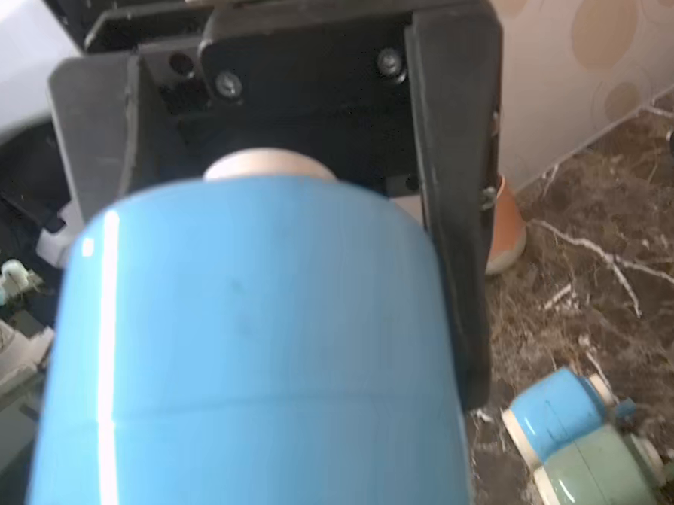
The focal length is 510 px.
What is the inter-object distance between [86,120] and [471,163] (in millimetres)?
82

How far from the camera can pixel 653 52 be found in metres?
0.734

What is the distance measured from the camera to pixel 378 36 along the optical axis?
127mm

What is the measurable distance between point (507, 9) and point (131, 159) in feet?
2.294

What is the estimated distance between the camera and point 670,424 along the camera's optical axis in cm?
36.1

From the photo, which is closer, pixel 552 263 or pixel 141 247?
pixel 141 247

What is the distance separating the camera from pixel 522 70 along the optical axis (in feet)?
2.381

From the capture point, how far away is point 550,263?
22.48 inches

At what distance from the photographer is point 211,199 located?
67 millimetres

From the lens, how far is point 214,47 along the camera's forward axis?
5.11 inches

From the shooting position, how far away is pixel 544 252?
592 mm

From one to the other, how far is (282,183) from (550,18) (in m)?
0.762

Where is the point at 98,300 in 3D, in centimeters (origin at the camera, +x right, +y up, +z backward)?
(-2.8, -0.6, -6.7)

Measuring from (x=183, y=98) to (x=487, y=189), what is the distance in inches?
3.12

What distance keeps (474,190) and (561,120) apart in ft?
2.486

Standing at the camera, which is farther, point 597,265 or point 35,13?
point 597,265

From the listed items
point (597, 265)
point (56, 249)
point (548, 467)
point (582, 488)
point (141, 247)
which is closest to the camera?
point (141, 247)

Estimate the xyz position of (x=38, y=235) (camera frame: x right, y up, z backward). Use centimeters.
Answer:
(-21.2, 0.8, -41.3)

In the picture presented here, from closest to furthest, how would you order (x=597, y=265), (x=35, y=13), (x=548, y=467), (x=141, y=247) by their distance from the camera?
(x=141, y=247) → (x=35, y=13) → (x=548, y=467) → (x=597, y=265)

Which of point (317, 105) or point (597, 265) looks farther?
point (597, 265)

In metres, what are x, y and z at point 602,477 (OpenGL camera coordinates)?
(0.169, -0.133, -0.288)

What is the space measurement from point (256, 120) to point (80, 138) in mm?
41

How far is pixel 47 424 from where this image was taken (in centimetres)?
6.6
